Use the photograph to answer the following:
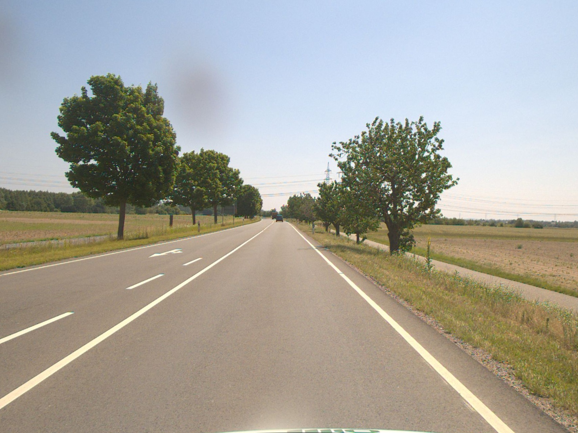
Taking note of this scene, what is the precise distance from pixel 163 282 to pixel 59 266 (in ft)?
18.7

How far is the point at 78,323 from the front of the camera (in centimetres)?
833

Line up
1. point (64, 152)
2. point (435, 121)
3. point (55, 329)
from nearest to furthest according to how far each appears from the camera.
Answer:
point (55, 329)
point (435, 121)
point (64, 152)

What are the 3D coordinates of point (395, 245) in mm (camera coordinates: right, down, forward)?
(5295, 1393, 28937)

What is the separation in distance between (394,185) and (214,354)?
1016 inches

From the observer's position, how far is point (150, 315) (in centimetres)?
914

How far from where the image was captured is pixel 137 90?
123ft

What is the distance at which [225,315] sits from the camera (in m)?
9.05

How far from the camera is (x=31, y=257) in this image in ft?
65.9

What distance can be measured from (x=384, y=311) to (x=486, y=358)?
10.4 feet

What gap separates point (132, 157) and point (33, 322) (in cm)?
2957

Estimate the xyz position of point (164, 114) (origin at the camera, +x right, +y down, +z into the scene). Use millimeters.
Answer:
(-8088, -6335, 37966)

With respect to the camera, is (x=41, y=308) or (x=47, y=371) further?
(x=41, y=308)

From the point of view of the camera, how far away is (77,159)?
3529cm

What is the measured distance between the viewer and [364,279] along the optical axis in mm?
14338

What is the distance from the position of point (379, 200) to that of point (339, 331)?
69.1 ft

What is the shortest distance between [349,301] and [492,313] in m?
2.49

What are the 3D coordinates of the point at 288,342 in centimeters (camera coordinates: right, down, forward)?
(-1, 147, 716)

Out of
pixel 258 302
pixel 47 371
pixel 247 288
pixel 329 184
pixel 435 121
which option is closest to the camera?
pixel 47 371

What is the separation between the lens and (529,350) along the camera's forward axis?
7.00 meters

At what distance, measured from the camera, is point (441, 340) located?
7246 millimetres

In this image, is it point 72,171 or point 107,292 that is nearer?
point 107,292

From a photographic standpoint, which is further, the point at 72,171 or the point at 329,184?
the point at 329,184
